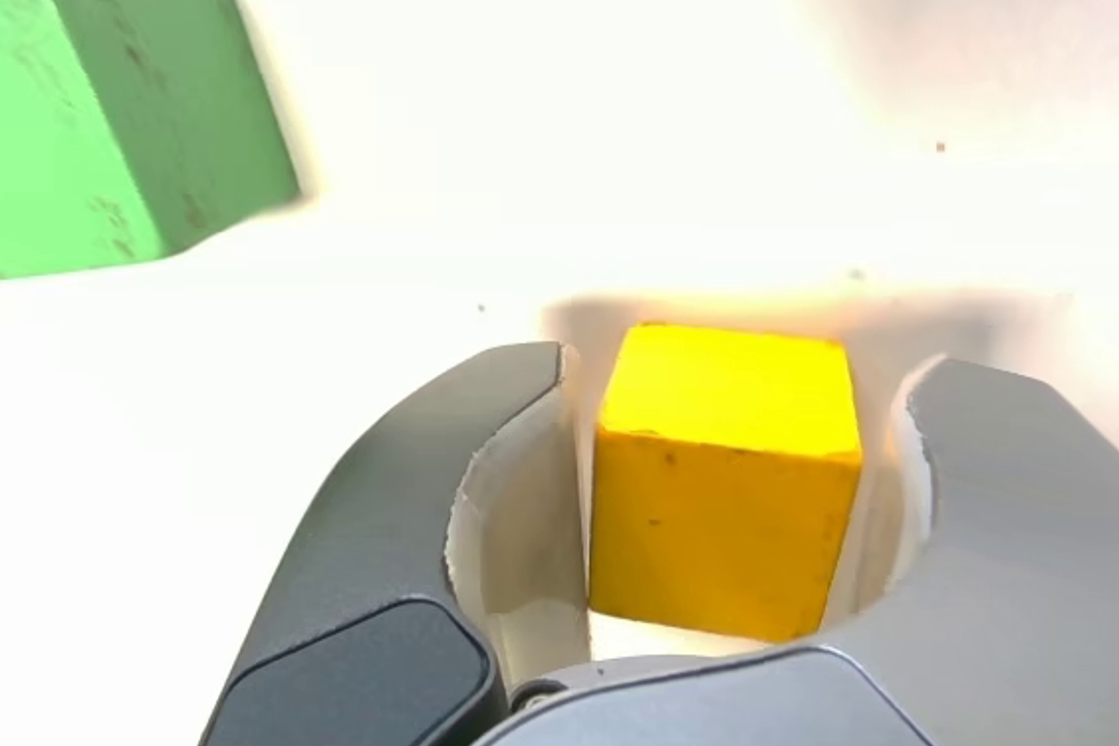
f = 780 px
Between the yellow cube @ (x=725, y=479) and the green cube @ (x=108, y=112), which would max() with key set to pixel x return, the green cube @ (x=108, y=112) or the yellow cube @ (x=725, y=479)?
the yellow cube
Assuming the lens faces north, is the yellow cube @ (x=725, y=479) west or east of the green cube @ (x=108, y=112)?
east
